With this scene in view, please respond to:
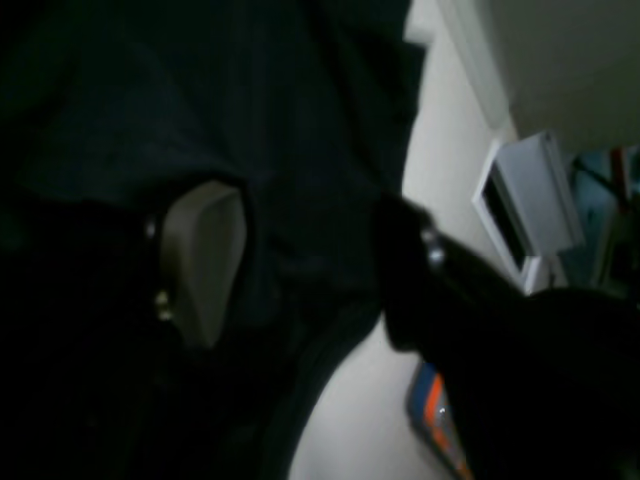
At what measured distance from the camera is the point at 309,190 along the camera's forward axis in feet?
0.64

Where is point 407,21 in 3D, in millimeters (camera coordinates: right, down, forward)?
(63, -157, 267)

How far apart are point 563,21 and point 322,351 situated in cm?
36.1

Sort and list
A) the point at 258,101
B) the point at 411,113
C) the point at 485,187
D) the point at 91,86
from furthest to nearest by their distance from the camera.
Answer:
the point at 485,187 > the point at 411,113 > the point at 258,101 > the point at 91,86

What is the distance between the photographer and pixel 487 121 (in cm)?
37.1

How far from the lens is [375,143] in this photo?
0.763 ft

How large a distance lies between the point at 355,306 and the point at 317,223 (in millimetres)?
53

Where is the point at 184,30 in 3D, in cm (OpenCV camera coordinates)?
(-5.5, -8.5, 14.5)

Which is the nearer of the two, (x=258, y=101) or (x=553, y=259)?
(x=258, y=101)

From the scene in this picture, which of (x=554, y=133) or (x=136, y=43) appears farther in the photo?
(x=554, y=133)

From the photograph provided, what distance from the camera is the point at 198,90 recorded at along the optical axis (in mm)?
152

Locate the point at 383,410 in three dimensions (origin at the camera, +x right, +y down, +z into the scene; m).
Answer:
(0.044, 0.121, 0.262)

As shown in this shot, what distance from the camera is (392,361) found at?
26.9cm

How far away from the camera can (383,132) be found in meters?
0.24

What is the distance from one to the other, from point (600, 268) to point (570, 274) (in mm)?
131

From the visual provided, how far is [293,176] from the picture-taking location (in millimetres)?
189

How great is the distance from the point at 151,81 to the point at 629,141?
45.0 centimetres

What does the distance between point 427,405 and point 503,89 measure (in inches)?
12.76

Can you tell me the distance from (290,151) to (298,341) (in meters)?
0.10

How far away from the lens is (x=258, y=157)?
0.17 meters

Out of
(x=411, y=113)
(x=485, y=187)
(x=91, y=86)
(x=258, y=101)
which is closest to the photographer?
(x=91, y=86)

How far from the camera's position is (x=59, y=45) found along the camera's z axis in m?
0.12
